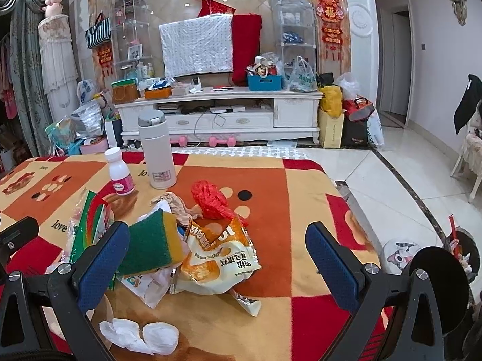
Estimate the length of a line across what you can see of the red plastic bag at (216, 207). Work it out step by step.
Physical span: about 5.0 cm
Endpoints: (205, 218), (226, 199)
Apparent span = sqrt((226 - 205)^2 + (218 - 199)^2) = 28 px
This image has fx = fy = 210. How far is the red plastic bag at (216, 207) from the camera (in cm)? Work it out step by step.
Distance from the camera = focal length * physical span / apparent span = 210 * 5.0 / 28 = 37.5 cm
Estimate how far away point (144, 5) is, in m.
1.693
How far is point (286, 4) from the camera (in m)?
1.350
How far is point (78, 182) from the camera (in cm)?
52.4
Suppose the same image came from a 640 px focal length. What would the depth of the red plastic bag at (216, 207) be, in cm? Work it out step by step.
Distance from the camera = focal length * physical span / apparent span = 640 * 5.0 / 28 = 114.3 cm
